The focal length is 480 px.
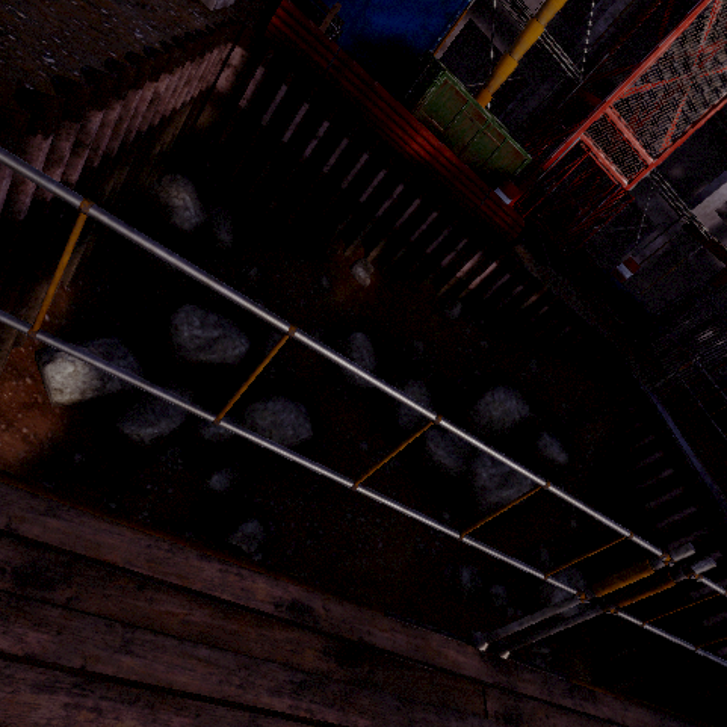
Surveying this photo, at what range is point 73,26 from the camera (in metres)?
4.93

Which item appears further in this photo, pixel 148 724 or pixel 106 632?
pixel 106 632

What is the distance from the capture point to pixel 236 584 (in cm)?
222

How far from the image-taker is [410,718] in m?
2.31

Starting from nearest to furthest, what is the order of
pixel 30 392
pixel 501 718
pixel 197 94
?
pixel 501 718 → pixel 30 392 → pixel 197 94

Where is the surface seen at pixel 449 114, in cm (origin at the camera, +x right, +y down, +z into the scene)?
(229, -650, 1283)

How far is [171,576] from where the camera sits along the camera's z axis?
2.07m

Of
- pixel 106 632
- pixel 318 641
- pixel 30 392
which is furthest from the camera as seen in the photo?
pixel 30 392

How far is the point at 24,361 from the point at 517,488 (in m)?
8.90

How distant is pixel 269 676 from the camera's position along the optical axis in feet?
6.71

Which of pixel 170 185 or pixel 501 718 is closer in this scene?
pixel 501 718

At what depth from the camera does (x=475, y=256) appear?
463 inches

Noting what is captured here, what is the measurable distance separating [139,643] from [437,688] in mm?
1605

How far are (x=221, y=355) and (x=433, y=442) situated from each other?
15.2 feet

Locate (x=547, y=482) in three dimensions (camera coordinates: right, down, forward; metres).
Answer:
(0.77, 0.50, 1.95)

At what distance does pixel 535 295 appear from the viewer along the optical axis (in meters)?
12.4

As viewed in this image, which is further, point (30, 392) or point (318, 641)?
point (30, 392)

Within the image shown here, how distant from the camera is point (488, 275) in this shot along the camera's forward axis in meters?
12.2

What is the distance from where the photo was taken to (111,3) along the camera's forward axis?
19.1 ft

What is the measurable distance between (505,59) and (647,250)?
1085 centimetres

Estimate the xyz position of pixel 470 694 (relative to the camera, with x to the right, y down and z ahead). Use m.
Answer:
(0.62, 1.89, 2.66)

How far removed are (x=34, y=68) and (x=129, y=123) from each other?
236 cm

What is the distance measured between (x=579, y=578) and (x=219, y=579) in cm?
976
